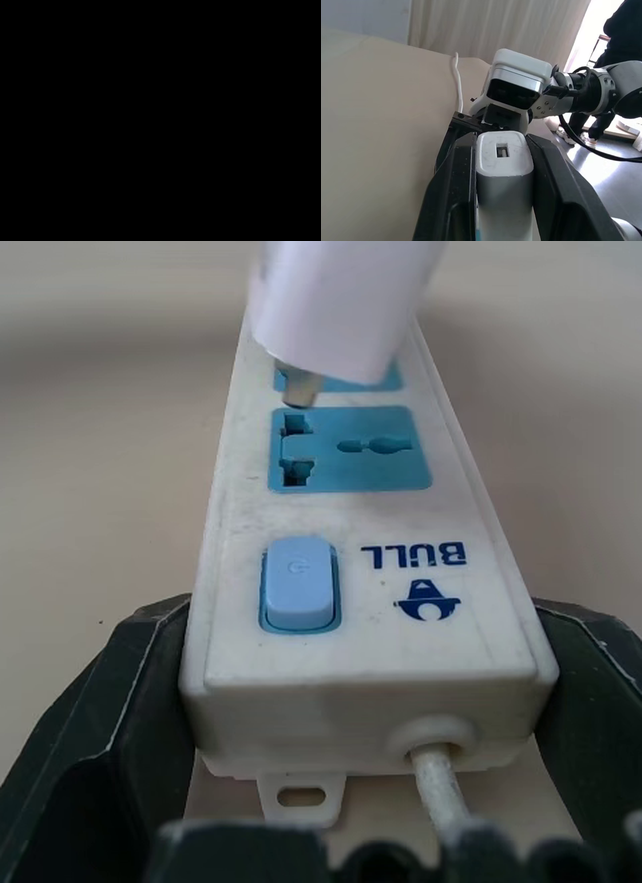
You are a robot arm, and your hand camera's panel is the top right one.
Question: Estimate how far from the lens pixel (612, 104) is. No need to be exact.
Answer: 30 cm

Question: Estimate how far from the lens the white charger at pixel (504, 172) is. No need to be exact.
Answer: 8 cm

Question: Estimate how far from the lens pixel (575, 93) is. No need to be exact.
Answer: 24 cm

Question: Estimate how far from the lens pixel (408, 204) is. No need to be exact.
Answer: 18 cm

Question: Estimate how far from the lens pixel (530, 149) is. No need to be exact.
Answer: 9 cm

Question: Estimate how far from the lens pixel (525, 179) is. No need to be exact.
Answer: 8 cm

